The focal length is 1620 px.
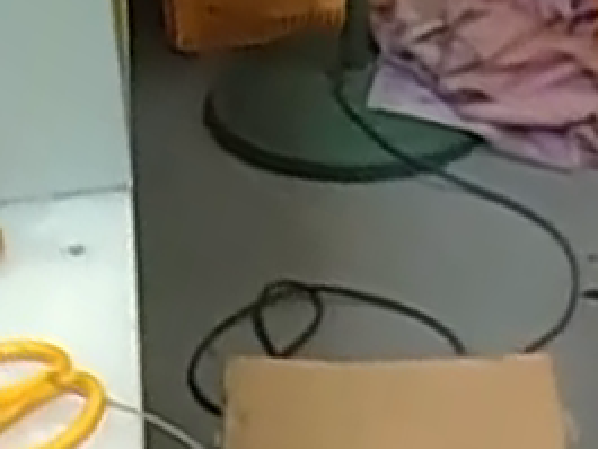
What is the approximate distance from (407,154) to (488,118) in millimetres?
154

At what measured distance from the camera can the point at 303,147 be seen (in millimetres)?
2518

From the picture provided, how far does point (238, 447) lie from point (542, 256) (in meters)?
1.02

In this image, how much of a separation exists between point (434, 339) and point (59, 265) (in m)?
1.31

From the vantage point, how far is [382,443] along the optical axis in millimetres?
1404

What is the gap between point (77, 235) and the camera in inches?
35.64

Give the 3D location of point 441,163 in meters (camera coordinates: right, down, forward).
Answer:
(0.215, -0.092, 2.471)

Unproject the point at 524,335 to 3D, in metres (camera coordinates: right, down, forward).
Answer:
(0.320, 0.157, 2.313)

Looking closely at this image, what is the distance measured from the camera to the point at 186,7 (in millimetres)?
2816

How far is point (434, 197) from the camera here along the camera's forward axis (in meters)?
2.39

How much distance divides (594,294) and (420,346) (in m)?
0.25

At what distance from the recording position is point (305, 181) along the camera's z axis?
248.7cm

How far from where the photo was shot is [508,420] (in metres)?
1.43

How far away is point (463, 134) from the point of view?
253.2 centimetres

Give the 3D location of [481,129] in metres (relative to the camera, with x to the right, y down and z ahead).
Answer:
(0.284, -0.148, 2.539)

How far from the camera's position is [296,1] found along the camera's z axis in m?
2.84
